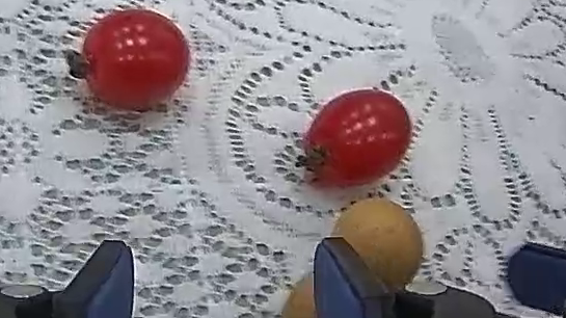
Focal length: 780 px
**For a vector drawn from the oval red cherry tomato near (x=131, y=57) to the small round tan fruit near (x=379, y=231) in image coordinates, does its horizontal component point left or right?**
right

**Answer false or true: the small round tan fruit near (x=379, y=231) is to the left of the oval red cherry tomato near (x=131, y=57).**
false

